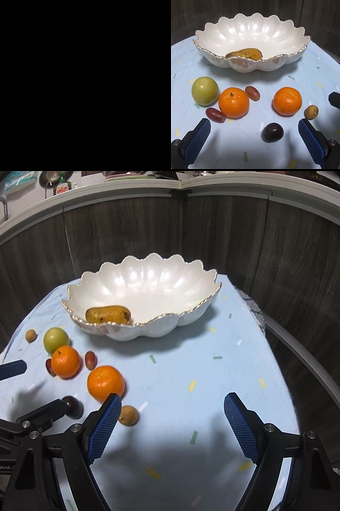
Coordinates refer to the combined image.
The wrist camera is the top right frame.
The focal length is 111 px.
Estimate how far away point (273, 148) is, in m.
0.13
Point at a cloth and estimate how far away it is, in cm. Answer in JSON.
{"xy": [237, 160], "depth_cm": 12.3}
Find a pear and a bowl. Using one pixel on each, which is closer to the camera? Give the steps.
Pear: pixel (245, 54), depth: about 19.4 cm
Bowl: pixel (253, 30), depth: about 33.4 cm
Comparison: 19.4 < 33.4
Answer: pear
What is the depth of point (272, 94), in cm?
19.5
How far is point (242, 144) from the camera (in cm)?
13.9
